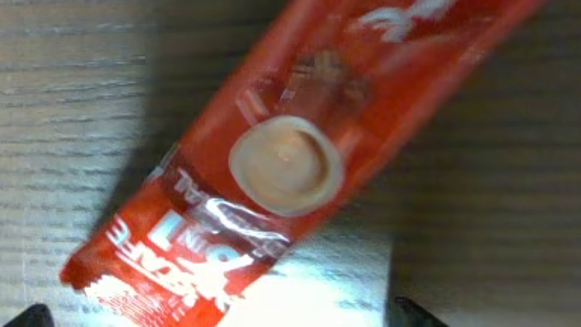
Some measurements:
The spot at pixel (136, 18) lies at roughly 9.0 centimeters from the camera.
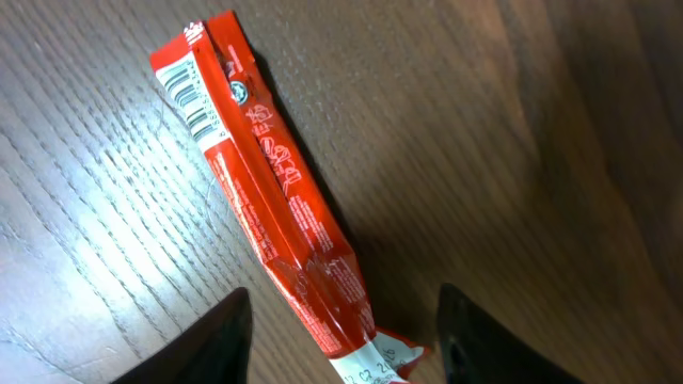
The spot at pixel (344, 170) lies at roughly 12.8 centimeters from the camera.
